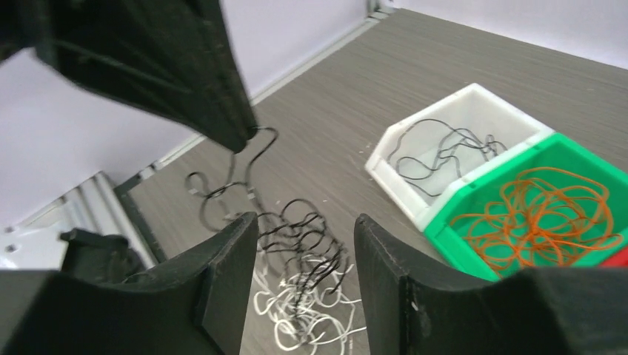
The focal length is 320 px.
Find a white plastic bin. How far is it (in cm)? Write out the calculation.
Position in the image: (472, 110)
Edge pixels: (387, 193), (507, 103)
Size in the image = sqrt((507 - 387)^2 + (193 - 103)^2) = 150 px
Actual size ≈ 18.6 cm
Distance = focal length * actual size / size in the image = 320 * 18.6 / 150 = 39.7 cm
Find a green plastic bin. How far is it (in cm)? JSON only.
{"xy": [559, 153], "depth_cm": 35.0}
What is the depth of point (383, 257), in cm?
9.1
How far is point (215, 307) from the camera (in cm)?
8.2
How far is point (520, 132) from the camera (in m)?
0.383
